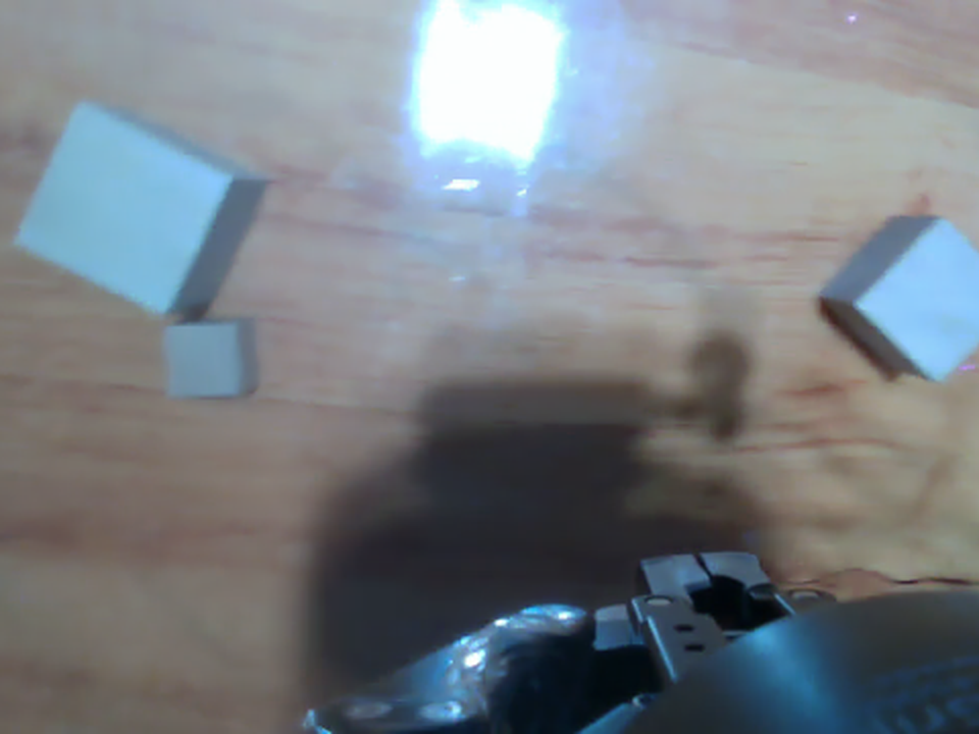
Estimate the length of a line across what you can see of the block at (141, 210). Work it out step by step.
True size ≈ 6.1 cm
Endpoints: (105, 287), (176, 138)
Size in pixels = √((176 − 105)² + (287 − 138)²) = 165 px
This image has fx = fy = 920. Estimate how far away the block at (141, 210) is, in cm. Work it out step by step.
Distance from the camera = focal length × true size / size in pixels = 920 × 6.1 / 165 = 34.0 cm
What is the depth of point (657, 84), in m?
0.403
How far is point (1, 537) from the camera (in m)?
0.415
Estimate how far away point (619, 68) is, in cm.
40.1
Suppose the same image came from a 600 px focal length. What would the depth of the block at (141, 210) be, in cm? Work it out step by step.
Distance from the camera = focal length × true size / size in pixels = 600 × 6.1 / 165 = 22.2 cm
